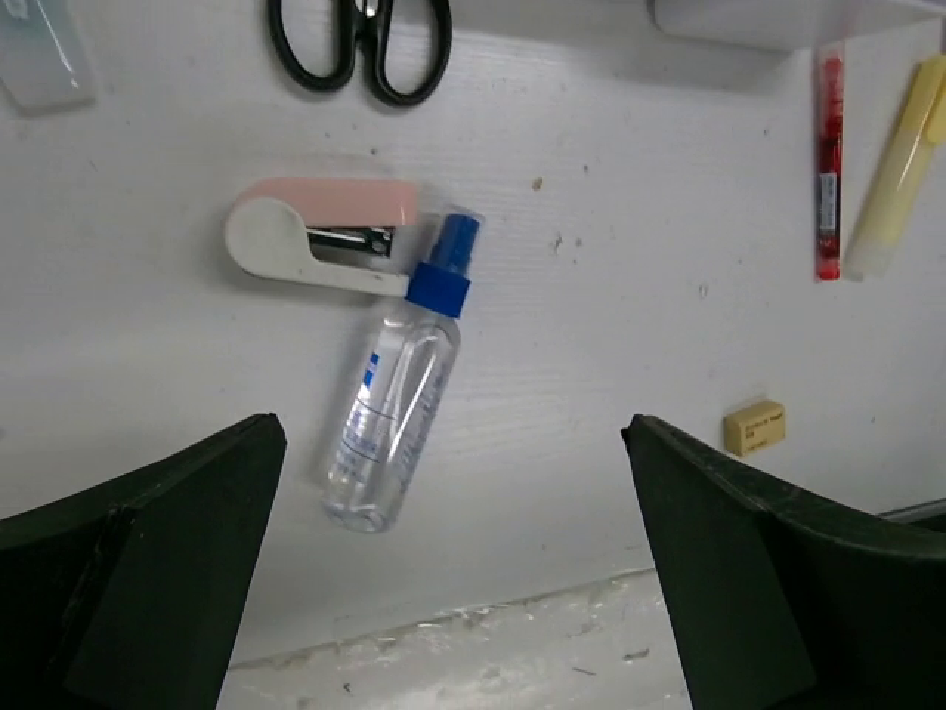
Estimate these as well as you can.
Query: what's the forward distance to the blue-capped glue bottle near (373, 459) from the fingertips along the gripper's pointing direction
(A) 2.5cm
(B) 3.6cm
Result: (B)
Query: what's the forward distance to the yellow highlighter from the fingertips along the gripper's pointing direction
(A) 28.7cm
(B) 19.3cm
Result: (B)
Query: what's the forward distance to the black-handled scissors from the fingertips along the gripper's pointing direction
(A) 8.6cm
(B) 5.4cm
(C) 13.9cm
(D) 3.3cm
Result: (C)
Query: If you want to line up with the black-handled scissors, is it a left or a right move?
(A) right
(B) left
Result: (B)
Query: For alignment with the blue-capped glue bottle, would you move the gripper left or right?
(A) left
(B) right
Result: (A)
